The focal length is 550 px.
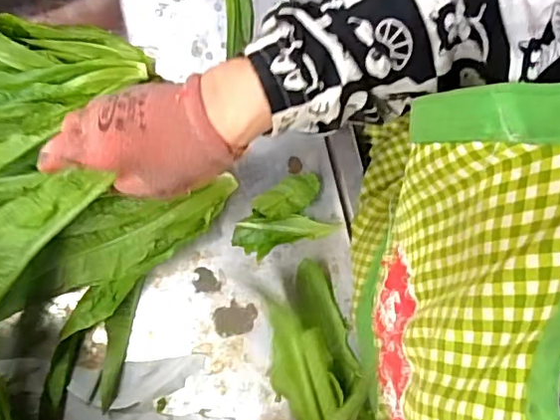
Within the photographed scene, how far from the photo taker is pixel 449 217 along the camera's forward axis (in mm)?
274

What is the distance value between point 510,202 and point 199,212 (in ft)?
0.905

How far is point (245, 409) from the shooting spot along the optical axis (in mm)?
463

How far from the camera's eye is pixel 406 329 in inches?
11.40

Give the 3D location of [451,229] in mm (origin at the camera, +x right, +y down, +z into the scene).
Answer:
(81, 9, 271)

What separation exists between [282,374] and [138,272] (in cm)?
13.9

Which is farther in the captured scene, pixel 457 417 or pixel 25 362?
pixel 25 362

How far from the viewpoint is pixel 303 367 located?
16.71 inches

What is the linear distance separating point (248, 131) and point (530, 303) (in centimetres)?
20.1

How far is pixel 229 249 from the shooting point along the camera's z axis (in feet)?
1.581

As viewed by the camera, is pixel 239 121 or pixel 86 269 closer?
pixel 239 121

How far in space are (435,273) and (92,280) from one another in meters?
0.280

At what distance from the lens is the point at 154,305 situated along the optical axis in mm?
469

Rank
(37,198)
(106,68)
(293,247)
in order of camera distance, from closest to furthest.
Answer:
(37,198)
(106,68)
(293,247)

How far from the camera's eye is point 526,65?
1.121ft

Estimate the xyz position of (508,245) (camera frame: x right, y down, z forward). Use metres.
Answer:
(0.088, 0.014, 0.222)

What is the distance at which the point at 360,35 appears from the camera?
0.344 meters

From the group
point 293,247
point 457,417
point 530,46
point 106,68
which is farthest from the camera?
point 293,247

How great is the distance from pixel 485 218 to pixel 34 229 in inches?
11.84

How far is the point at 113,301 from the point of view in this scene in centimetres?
43.6

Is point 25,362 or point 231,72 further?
point 25,362

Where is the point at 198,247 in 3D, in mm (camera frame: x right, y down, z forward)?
(-72, 33, 484)

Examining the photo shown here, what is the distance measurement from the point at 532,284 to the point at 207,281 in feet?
1.021
